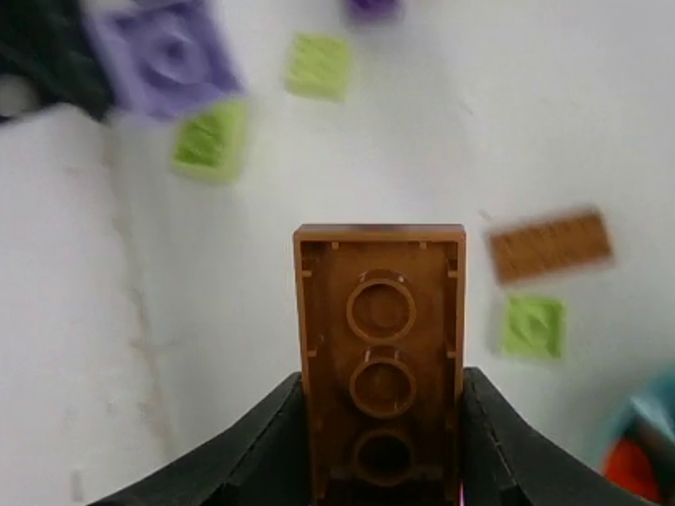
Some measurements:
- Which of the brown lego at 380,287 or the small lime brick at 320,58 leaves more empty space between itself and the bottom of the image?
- the small lime brick
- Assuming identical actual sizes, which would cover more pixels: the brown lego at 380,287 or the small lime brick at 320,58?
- the brown lego
